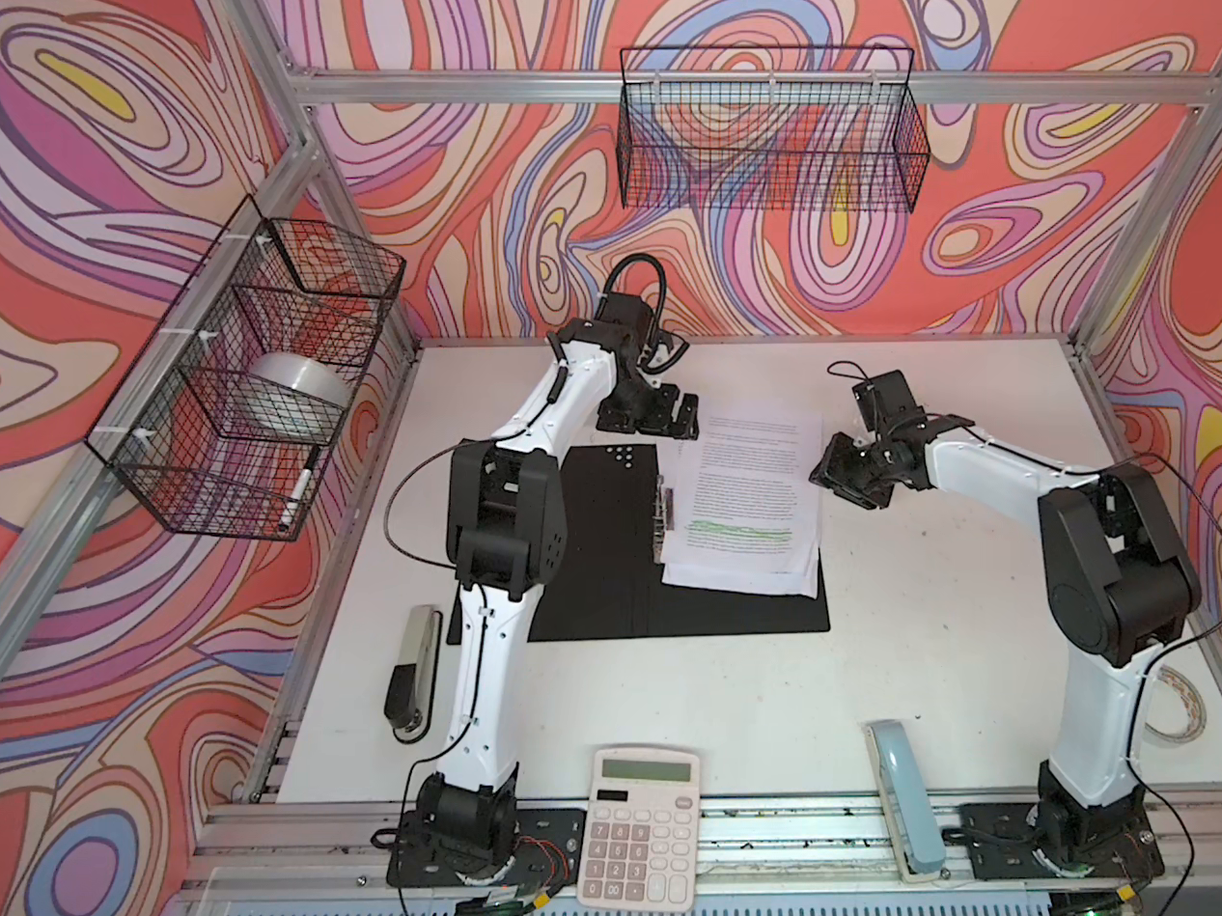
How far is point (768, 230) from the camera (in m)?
1.127
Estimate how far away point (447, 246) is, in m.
1.127
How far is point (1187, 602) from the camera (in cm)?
54.2
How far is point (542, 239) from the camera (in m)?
1.125
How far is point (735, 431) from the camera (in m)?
1.115
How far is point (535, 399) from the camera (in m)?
0.685
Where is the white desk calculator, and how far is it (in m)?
(645, 802), 0.755 m
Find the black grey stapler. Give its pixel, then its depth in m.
(407, 701), 0.797 m
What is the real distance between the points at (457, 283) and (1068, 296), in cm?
104.7
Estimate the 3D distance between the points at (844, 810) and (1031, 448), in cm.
60.8
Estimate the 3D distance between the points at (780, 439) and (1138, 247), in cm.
64.3
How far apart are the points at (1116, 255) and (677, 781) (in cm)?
102.8
